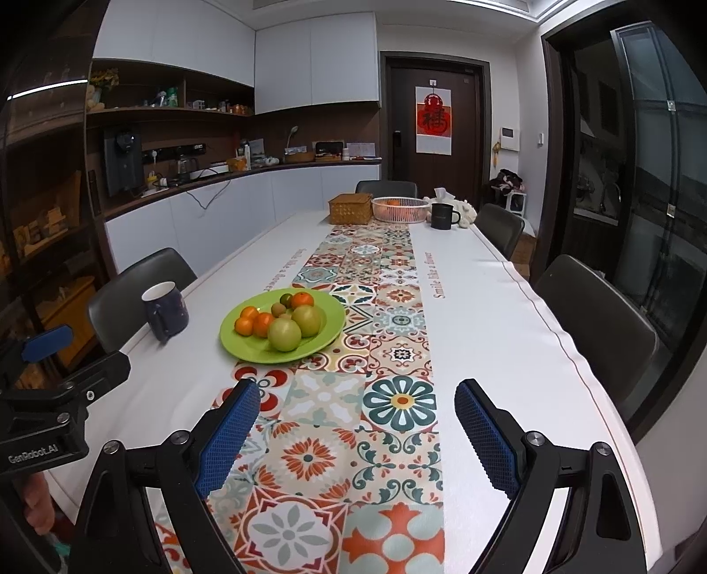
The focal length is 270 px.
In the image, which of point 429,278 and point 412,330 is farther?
point 429,278

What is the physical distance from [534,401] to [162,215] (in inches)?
55.58

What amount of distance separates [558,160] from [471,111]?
1.01 m

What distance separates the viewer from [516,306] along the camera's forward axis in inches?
19.95

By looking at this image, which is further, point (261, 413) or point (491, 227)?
point (491, 227)

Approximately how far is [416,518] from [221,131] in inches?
101.04

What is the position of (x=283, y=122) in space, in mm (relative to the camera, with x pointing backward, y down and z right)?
(-1970, -1621, -667)

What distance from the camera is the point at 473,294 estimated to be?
0.55 metres

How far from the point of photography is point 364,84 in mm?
1544

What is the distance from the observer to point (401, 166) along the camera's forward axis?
2259 millimetres

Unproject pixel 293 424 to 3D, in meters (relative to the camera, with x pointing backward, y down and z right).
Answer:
(-0.293, 0.141, -0.076)

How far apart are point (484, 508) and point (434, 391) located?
6.66 inches

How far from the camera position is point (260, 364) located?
1.252 feet

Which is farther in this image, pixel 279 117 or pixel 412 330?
pixel 279 117

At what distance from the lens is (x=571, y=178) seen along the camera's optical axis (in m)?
1.33

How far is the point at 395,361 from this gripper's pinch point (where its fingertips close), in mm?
264

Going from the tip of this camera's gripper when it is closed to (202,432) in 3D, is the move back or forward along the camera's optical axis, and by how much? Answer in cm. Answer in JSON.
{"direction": "back", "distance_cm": 5.8}

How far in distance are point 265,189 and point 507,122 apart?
7.062ft

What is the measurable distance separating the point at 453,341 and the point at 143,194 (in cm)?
162.4

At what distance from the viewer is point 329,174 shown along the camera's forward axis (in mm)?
1951

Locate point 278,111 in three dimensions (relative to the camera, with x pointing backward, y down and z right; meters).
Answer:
(-1.727, -1.556, -0.639)

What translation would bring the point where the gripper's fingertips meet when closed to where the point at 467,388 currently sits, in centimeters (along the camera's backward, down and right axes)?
(2.8, -0.2, 4.3)

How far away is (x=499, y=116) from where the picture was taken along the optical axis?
1705mm

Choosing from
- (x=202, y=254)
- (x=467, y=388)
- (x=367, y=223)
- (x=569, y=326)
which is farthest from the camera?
(x=202, y=254)

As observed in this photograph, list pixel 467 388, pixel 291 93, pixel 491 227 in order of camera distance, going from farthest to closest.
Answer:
pixel 291 93 > pixel 491 227 > pixel 467 388

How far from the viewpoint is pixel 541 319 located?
459 millimetres

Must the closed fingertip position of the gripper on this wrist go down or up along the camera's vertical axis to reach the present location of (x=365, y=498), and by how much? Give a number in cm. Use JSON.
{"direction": "down", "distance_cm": 15.0}
